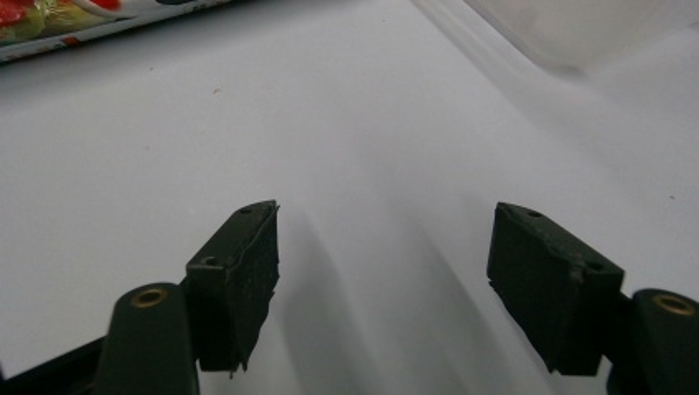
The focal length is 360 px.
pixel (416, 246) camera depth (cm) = 12
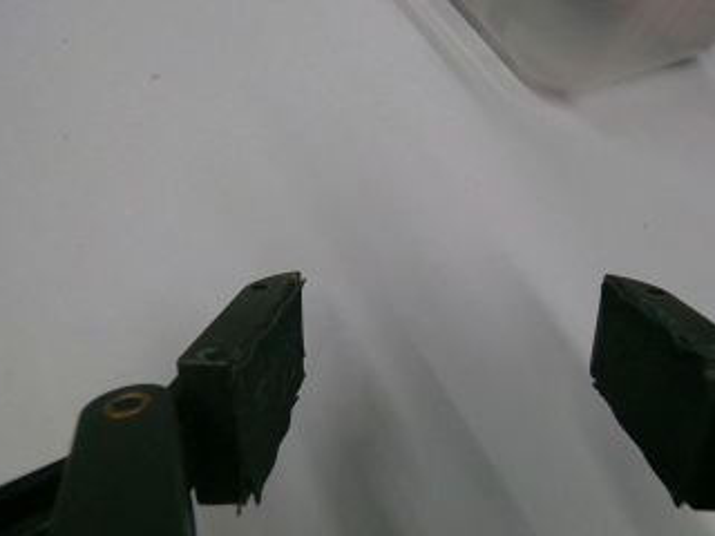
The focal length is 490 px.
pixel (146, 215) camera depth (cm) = 15
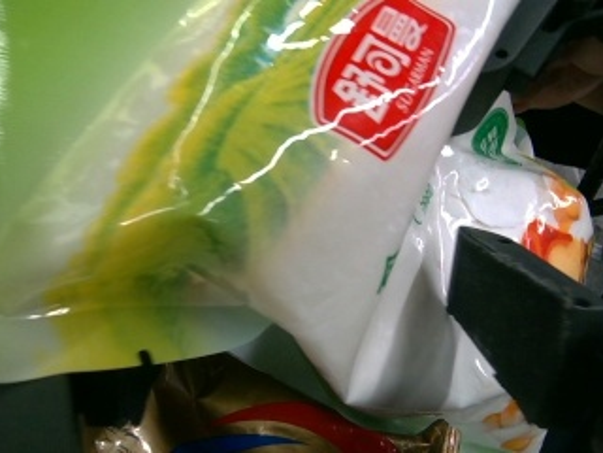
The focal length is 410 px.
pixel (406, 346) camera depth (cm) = 9
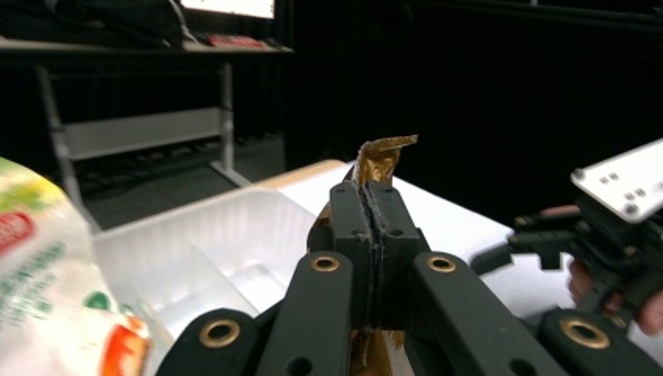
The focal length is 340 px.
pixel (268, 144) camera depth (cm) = 238
